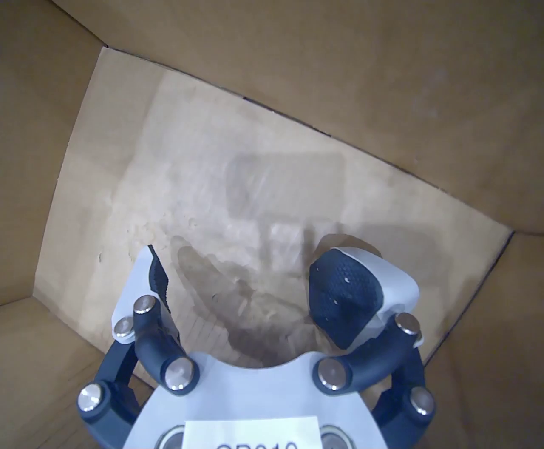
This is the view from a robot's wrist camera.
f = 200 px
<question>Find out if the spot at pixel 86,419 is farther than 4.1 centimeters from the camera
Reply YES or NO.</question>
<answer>YES.</answer>
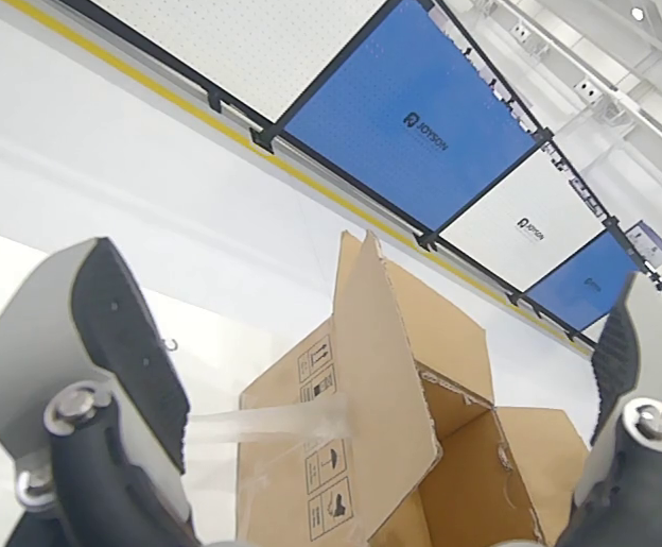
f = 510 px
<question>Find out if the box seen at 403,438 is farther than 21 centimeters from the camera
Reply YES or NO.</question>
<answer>YES.</answer>
